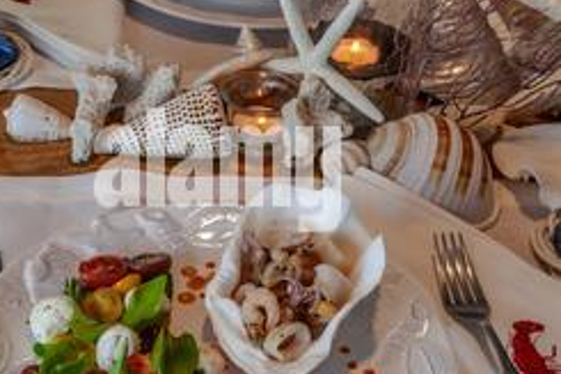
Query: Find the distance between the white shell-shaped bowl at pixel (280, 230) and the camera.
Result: Around 37.0 in.
